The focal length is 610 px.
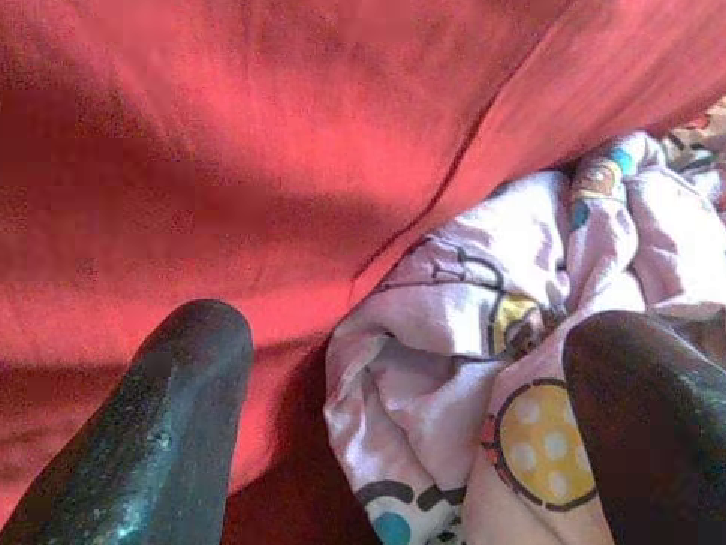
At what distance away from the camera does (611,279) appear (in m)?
0.405

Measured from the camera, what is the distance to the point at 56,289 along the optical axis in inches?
4.91

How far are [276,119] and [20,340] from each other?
7.3 centimetres

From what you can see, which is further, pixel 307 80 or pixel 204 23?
pixel 307 80

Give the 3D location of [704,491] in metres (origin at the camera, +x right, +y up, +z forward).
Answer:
(0.037, -0.024, 0.064)

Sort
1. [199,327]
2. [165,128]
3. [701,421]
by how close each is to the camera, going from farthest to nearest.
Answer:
[165,128], [199,327], [701,421]

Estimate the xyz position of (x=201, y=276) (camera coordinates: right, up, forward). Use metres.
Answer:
(-0.044, -0.001, 0.164)

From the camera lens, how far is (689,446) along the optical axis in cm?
6.7

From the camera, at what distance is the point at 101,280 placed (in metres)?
0.133

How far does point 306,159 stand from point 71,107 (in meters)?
0.063

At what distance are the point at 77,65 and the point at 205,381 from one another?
5.0 centimetres

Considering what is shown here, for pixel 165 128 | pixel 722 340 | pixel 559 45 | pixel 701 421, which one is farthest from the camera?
pixel 722 340

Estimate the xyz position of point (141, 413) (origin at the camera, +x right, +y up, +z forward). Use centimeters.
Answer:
(-2.5, -1.6, 6.7)

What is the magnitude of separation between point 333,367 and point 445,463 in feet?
0.300

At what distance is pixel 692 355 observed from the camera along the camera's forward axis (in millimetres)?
78

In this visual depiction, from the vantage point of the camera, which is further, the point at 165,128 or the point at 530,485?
the point at 530,485

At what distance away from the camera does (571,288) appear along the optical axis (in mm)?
411

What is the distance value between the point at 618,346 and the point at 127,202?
0.094 metres

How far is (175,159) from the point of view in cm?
11.8

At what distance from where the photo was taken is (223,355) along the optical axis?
86 mm

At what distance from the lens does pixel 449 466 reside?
0.357 m

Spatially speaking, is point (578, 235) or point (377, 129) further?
point (578, 235)
